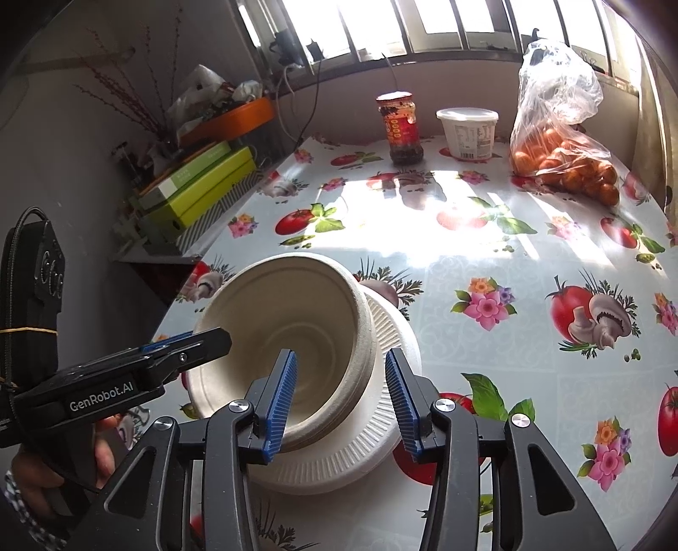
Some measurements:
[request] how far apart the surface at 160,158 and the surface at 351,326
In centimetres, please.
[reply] 99.2 cm
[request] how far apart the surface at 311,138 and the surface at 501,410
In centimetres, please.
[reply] 68.3 cm
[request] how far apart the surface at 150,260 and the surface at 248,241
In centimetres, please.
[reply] 41.9 cm
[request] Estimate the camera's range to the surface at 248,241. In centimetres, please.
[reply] 40.5 cm
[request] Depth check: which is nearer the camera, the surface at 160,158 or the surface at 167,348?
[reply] The surface at 167,348
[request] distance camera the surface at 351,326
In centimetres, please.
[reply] 15.9 cm
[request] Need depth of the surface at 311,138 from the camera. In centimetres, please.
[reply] 59.7 cm
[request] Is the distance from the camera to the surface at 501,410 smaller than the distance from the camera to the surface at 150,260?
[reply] Yes
